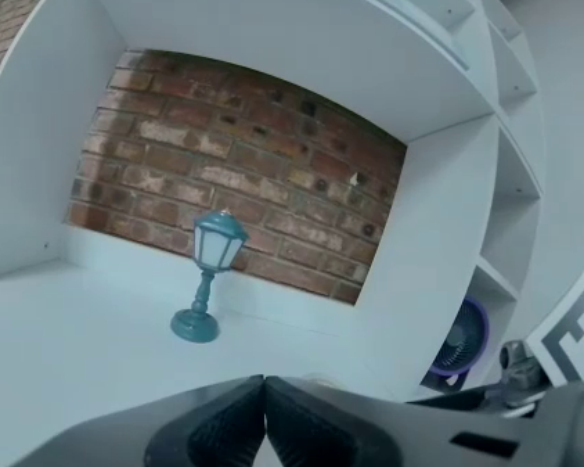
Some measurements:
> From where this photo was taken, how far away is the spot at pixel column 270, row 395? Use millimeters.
83 millimetres
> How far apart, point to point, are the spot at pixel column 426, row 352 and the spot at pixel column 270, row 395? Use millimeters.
317 millimetres
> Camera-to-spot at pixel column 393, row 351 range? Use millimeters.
335 millimetres
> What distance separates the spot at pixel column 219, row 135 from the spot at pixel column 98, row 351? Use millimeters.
480 millimetres
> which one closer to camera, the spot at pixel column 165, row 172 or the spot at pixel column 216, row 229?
the spot at pixel column 216, row 229
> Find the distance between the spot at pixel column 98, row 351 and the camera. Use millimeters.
153 millimetres
